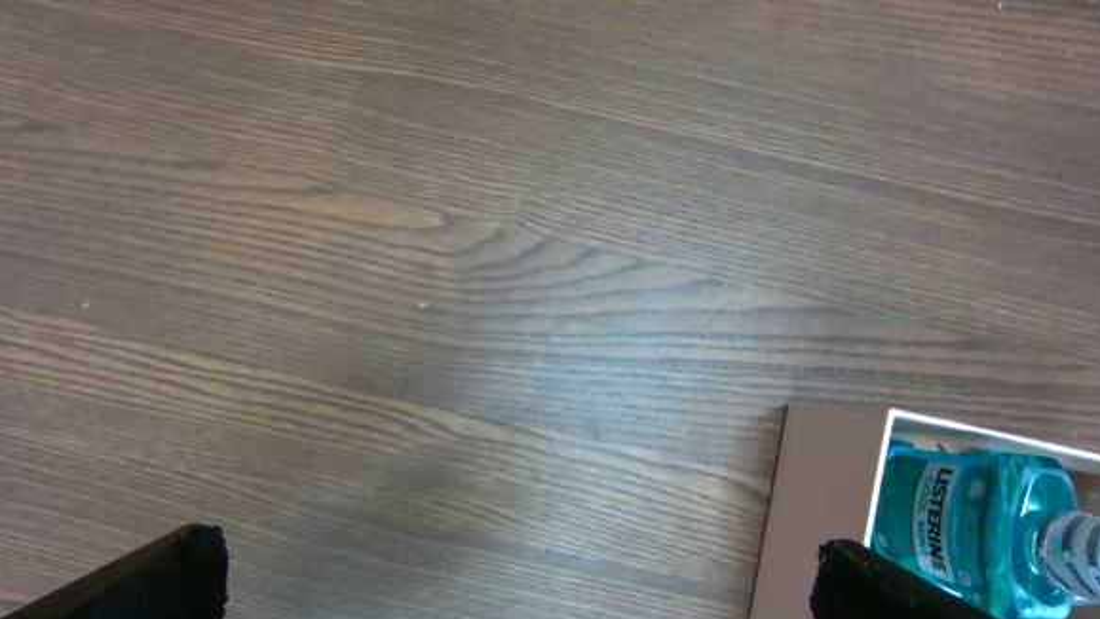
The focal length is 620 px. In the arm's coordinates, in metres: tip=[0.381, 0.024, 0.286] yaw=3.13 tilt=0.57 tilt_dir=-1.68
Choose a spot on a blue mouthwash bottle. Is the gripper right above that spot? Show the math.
Blue mouthwash bottle: at (981, 525)
Where the gripper would land: (482, 447)
Gap right in the image ≈ 0.219 m
Gap up in the image ≈ -0.025 m
Image right, in the arm's axes = (cos(yaw), sin(yaw)) = (cos(3.13), sin(3.13)) = (-1.000, 0.012)
Image up, in the arm's axes = (-sin(yaw), cos(yaw)) = (-0.012, -1.000)
Move = gap right * image right + gap up * image up = 0.219 * (-1.000, 0.012) + (-0.025) * (-0.012, -1.000) = (-0.219, 0.028) m
Goal = tip + move = (0.381, 0.024) + (-0.219, 0.028) = (0.162, 0.052) m
Distance to move = sqrt((-0.219)^2 + 0.028^2) = 0.221 m
Lined up (within 0.02 m)? 0.221 >= 0.02, so no
